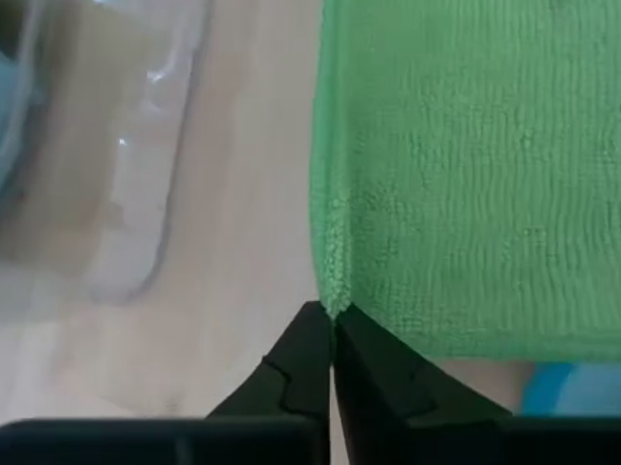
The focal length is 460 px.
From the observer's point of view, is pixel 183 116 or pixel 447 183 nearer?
pixel 447 183

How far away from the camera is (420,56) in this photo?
0.14m

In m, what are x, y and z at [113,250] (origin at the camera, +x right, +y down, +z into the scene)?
(-0.081, 0.007, 0.186)

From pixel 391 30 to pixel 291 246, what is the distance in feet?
0.24

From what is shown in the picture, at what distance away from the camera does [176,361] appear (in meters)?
0.17

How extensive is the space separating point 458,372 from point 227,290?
8.1 cm

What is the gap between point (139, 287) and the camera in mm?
179

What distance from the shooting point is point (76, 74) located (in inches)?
8.02

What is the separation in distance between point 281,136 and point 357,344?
0.315ft

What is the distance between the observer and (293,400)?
0.06 meters

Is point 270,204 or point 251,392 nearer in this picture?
point 251,392

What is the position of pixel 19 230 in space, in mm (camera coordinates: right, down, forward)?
(-138, -1, 212)

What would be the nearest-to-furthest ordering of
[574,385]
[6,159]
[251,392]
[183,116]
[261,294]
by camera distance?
[251,392]
[574,385]
[261,294]
[183,116]
[6,159]

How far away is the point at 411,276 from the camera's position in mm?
125

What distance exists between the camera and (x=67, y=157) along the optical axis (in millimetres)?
202

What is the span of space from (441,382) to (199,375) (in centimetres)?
11.8

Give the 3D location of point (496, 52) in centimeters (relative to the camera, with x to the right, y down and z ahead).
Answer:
(5.1, -5.0, 13.1)

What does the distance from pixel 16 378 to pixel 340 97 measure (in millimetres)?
192

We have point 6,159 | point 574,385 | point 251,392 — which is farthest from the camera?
point 6,159

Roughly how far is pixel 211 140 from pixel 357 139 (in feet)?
0.20

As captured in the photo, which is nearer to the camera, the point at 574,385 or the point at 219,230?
the point at 574,385

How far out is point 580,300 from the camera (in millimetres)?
115

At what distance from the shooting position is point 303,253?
0.500ft
